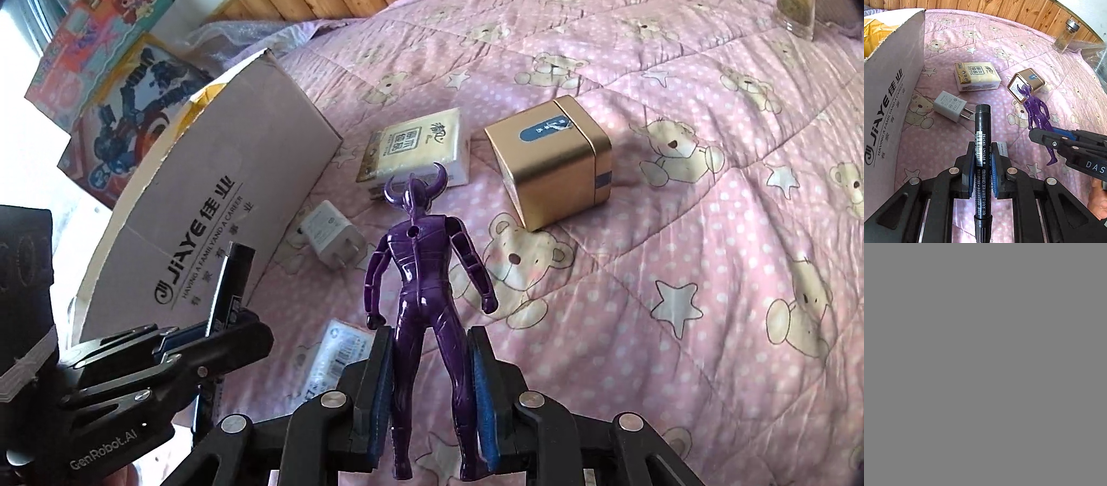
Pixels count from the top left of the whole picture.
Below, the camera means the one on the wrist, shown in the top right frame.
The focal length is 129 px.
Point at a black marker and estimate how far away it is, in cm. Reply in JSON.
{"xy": [982, 159], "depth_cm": 9.7}
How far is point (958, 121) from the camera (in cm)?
18.1
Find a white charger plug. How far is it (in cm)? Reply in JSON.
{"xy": [951, 109], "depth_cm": 17.4}
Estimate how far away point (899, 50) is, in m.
0.10
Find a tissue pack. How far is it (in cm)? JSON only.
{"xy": [977, 76], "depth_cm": 21.1}
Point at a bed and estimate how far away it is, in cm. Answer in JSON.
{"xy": [1077, 100], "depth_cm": 31.2}
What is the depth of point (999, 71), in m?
0.27
